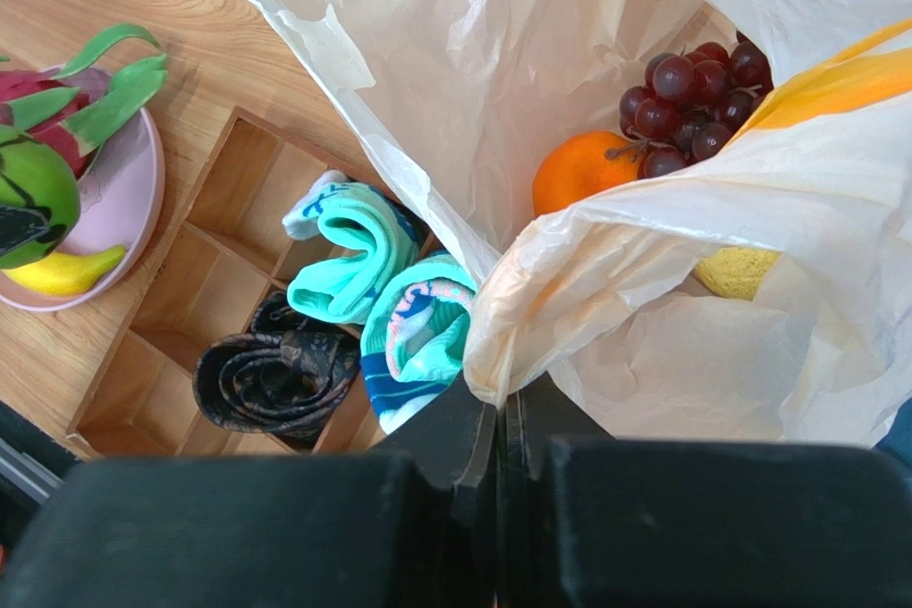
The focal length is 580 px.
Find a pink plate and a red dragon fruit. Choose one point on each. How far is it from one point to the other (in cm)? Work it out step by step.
Pink plate: pixel (123, 180), depth ≈ 45.8 cm
Red dragon fruit: pixel (24, 99), depth ≈ 39.6 cm
Difference in the image plane ≈ 5.3 cm
Depth difference = 45.8 − 39.6 = 6.2 cm
Straight-line distance = √(difference in the image plane² + depth difference²) = √(5.3² + 6.2²) = 8.2 cm
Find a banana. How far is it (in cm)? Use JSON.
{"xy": [60, 275], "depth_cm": 44.2}
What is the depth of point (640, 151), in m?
0.301
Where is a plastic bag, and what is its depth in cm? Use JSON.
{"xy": [473, 61], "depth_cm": 26.7}
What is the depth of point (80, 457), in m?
0.448
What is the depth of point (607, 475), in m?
0.033
